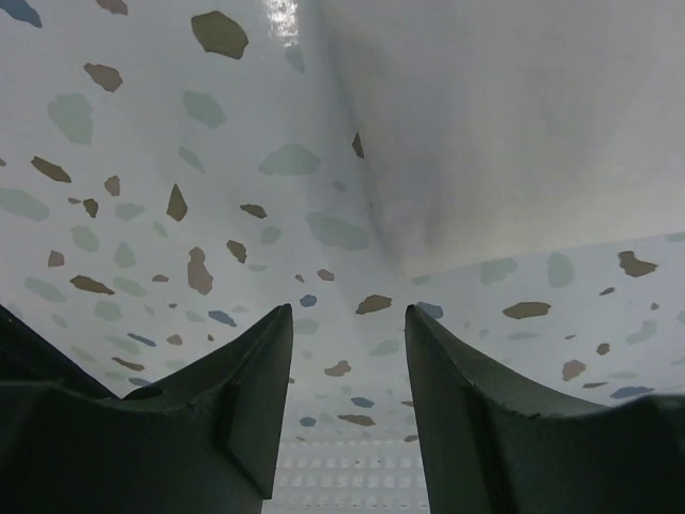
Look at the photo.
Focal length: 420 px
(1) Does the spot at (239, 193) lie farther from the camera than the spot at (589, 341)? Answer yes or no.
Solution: No.
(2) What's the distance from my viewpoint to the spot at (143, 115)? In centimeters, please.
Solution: 14.0 cm, roughly.
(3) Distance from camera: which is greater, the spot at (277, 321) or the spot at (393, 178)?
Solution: The spot at (393, 178) lies farther out.
